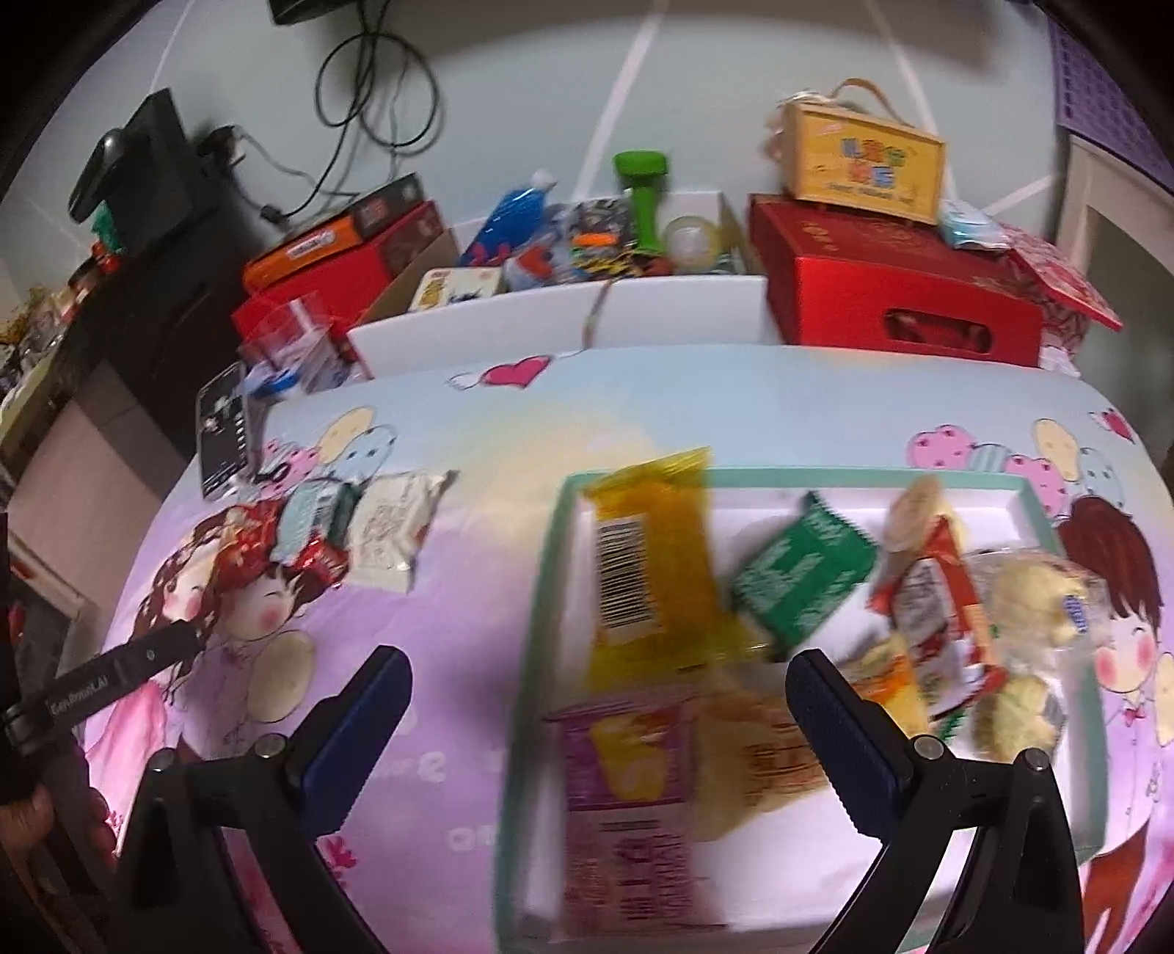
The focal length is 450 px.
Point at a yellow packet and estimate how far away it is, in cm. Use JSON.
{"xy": [662, 621], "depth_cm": 16.9}
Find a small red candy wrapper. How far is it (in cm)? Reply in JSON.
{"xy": [320, 558], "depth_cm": 23.8}
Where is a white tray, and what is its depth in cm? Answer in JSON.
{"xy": [780, 875], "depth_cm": 13.2}
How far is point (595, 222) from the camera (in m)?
0.493
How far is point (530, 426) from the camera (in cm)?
30.8
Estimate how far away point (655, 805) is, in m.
0.133
